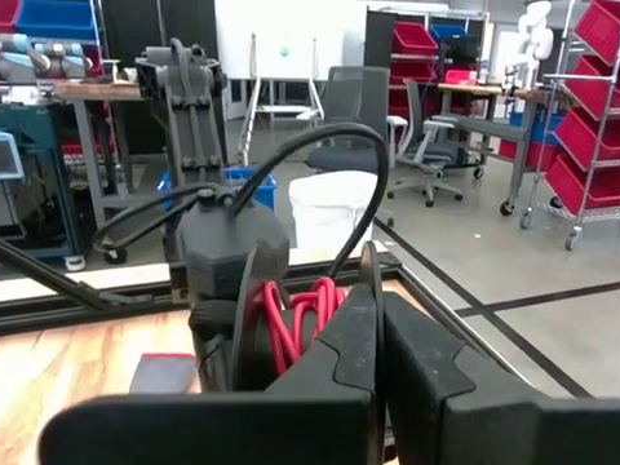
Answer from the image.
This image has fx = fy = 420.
Operator: Which has the larger distance to the camera, the spot at x=373, y=287 or the spot at x=163, y=337? Answer in a sentence.
Robot: It would be the spot at x=163, y=337.
Operator: For the spot at x=541, y=82 and the spot at x=266, y=62, which is farther from the camera? Answer in a sentence.
Robot: The spot at x=266, y=62 is the farther one.
Operator: What depth does the camera see the spot at x=147, y=168 at in meters? Roughly is fine. Tell me briefly.
Robot: 3.3 meters or so.
Operator: whats closer to the camera the spot at x=398, y=339 or the spot at x=380, y=234
Answer in a sentence.
Robot: The spot at x=398, y=339 is closest.
